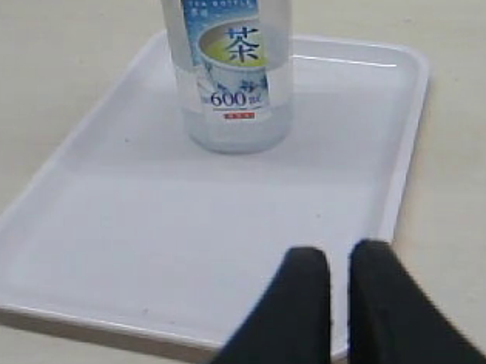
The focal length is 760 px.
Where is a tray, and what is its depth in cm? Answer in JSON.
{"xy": [141, 233], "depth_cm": 39.8}
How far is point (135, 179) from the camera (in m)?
0.43
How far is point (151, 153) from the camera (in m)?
0.45
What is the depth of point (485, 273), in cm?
37.2
